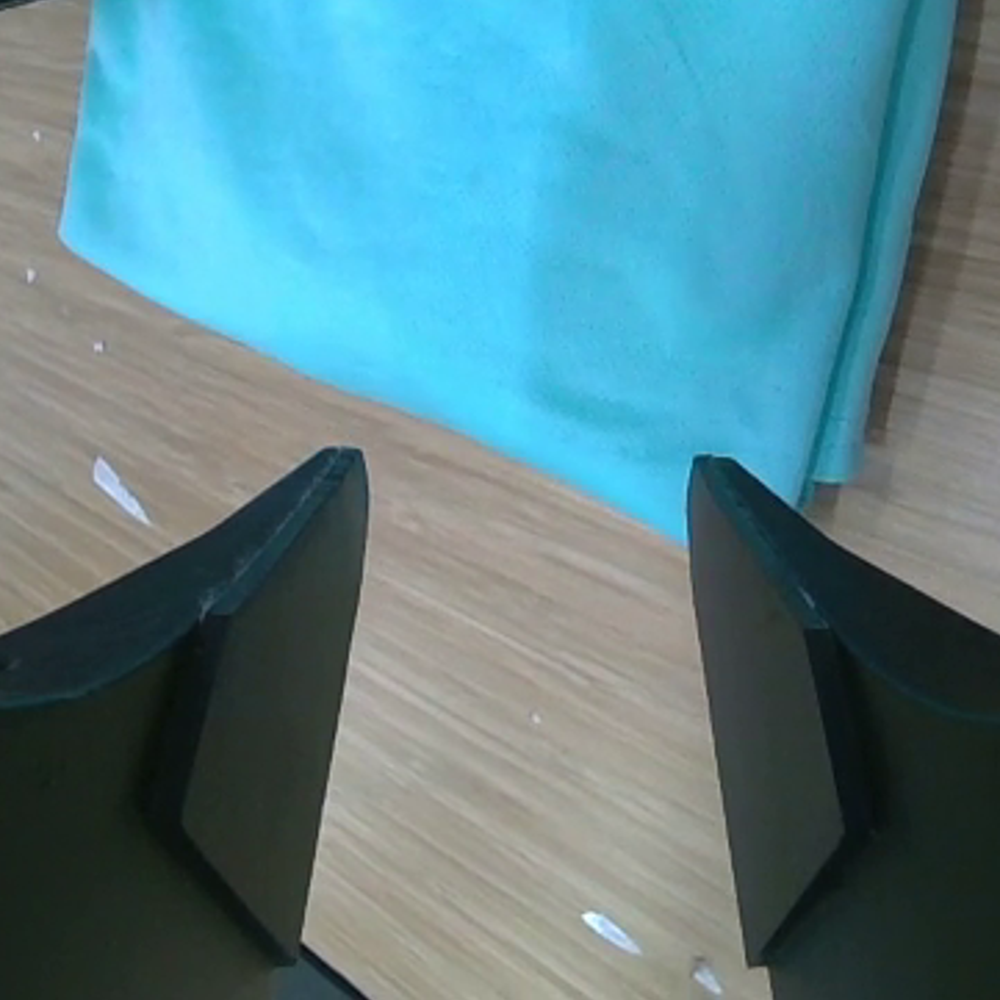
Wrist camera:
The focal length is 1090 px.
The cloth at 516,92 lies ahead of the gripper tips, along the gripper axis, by 9.7 cm.
